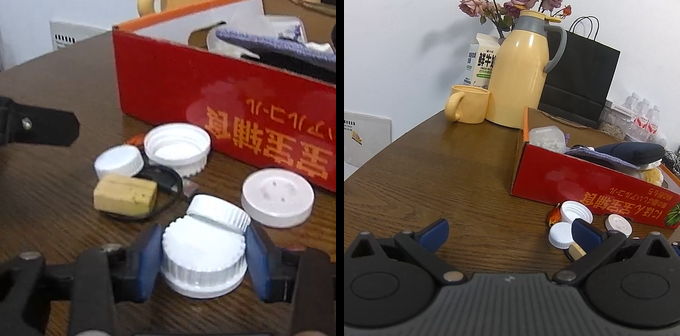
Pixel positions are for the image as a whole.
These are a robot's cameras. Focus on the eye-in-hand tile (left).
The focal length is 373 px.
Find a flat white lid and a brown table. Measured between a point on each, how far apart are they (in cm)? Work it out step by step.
Flat white lid: at (278, 196), depth ≈ 19.9 cm
Brown table: at (27, 184), depth ≈ 22.0 cm
Difference in the image plane ≈ 15.4 cm
Depth difference = 22.0 - 19.9 = 2.1 cm
Total distance = sqrt(difference in the image plane^2 + depth difference^2) = sqrt(15.4^2 + 2.1^2) = 15.5 cm
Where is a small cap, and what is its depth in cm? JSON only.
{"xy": [119, 161], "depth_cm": 21.4}
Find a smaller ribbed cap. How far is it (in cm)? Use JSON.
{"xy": [219, 216], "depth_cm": 13.7}
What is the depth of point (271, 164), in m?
0.224
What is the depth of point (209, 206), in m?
0.140
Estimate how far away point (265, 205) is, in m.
0.194
